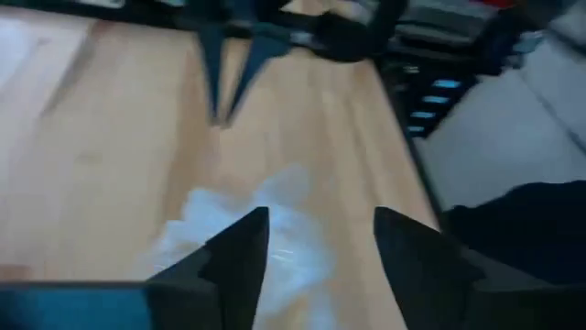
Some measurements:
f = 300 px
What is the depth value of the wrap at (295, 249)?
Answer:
Around 0.298 metres.
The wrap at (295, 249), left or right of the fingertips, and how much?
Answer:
Left by 0.011 metres.
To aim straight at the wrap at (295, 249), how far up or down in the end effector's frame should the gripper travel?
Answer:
Down by 0.124 metres.
